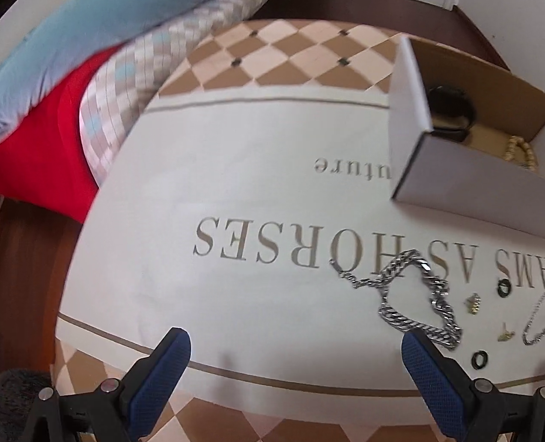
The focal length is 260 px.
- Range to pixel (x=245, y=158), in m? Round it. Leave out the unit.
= 0.20
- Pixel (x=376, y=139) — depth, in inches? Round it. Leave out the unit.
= 8
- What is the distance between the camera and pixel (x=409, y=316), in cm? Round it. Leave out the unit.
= 14
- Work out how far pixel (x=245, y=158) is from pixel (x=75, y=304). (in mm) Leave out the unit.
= 196
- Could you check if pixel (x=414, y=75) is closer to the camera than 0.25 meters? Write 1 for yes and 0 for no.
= 1
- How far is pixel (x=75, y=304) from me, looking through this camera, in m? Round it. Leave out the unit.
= 0.18
